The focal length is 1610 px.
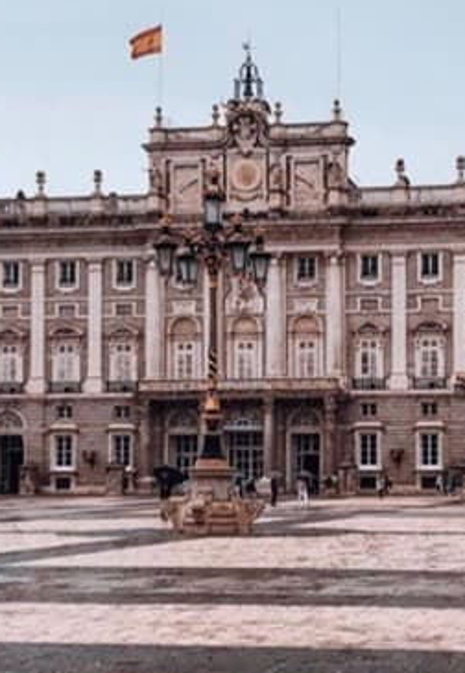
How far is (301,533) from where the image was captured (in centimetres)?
3671

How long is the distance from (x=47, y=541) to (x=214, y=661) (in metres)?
20.4

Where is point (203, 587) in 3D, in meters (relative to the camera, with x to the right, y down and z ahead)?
(-0.36, 3.31, 21.65)

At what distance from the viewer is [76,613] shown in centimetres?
1820

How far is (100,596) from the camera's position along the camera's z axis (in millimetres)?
20295

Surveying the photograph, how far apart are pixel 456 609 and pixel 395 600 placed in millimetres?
1380

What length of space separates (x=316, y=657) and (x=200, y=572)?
33.9 ft

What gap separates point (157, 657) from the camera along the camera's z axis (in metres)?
14.2

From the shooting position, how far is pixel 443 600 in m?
19.4

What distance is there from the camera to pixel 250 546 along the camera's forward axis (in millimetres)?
31032

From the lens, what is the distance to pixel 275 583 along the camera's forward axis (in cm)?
2212

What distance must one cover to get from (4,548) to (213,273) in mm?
10138

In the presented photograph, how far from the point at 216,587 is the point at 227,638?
605 cm

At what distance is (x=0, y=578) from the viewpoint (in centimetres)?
2351

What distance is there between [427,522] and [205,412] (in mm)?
8231

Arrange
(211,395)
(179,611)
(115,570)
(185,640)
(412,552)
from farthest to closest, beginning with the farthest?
(211,395), (412,552), (115,570), (179,611), (185,640)

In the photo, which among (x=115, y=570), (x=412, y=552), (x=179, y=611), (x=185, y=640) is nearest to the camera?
(x=185, y=640)

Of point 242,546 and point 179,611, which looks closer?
point 179,611

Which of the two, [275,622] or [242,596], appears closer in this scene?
[275,622]

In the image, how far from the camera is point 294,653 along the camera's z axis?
47.2 ft

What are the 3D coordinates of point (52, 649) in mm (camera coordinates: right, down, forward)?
(-1602, 2807, 14861)

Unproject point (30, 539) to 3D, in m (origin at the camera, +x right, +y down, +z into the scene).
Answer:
(-4.21, 4.23, 34.56)

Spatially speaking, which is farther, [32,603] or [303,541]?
[303,541]
